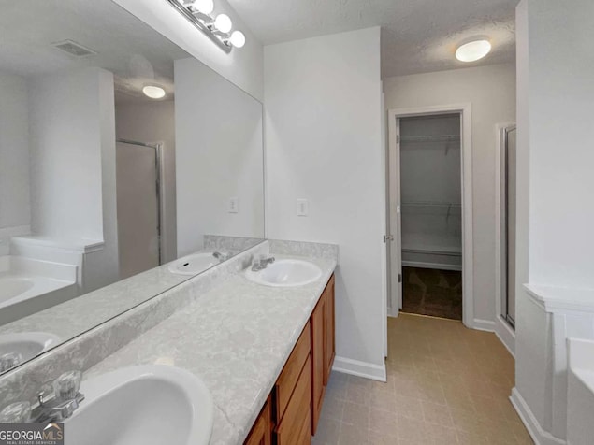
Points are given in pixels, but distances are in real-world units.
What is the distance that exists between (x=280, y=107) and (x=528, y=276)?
1.94m

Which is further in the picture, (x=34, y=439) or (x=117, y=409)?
(x=117, y=409)

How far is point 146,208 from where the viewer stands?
113 centimetres

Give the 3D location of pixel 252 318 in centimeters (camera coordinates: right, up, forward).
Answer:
(-18, -38, 107)

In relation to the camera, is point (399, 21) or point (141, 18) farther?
point (399, 21)

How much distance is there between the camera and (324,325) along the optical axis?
61.7 inches

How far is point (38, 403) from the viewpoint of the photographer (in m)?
0.60

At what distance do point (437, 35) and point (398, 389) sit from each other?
98.4 inches

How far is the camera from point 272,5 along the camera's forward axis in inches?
63.2

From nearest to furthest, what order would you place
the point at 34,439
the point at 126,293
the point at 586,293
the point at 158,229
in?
1. the point at 34,439
2. the point at 126,293
3. the point at 158,229
4. the point at 586,293

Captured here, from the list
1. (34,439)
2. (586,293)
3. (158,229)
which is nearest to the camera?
(34,439)

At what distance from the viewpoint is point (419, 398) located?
1709 mm

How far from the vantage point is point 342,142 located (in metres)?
1.92

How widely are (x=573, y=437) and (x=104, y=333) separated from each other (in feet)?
6.51

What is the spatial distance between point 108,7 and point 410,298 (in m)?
3.51

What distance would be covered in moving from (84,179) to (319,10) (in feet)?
5.37

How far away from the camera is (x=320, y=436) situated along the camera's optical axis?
146 cm

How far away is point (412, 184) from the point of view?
4.40 meters

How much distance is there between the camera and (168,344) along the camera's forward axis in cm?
88

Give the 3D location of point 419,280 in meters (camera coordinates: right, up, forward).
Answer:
(1.78, -0.85, 3.88)

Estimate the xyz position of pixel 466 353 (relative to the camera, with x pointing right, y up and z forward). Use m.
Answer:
(1.37, -1.07, 2.17)

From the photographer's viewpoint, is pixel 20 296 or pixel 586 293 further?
pixel 586 293

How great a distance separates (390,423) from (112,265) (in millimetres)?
1659
